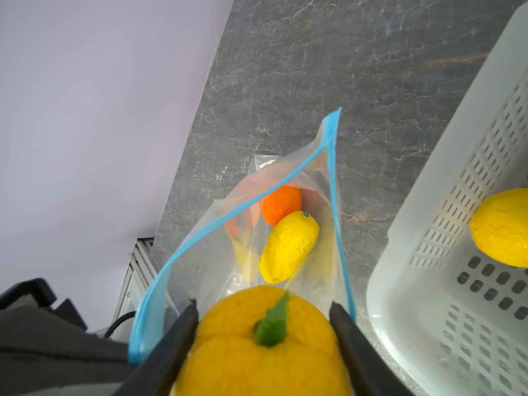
<question>A puck slides from the basket at (x=473, y=320) horizontally toward the left border of the image. Will it go over the image's central vertical line?</question>
<answer>Yes</answer>
<question>Pulling the basket at (x=473, y=320) toward the side edge of the photo it's closest to: right or left?</question>
<answer>Right</answer>
